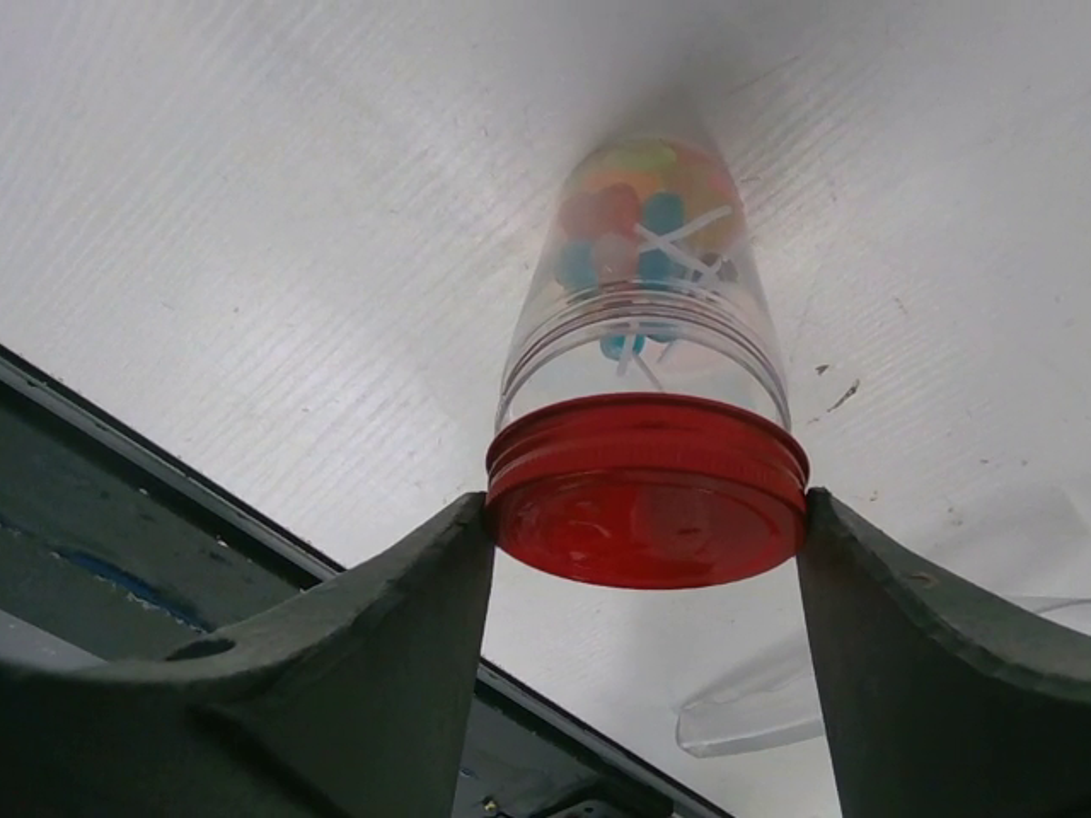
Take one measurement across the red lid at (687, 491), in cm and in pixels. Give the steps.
Actual size ≈ 5.5 cm
Endpoints: (490, 491), (803, 491)
Size in the image = 803 - 490 = 313 px
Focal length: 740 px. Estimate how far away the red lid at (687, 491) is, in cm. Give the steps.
Depth = focal length * actual size / size in the image = 740 * 5.5 / 313 = 13.0 cm
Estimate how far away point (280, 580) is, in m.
0.36
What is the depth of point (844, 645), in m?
0.11
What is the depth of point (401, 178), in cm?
23.7
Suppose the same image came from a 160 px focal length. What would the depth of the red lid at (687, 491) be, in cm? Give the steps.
Depth = focal length * actual size / size in the image = 160 * 5.5 / 313 = 2.8 cm
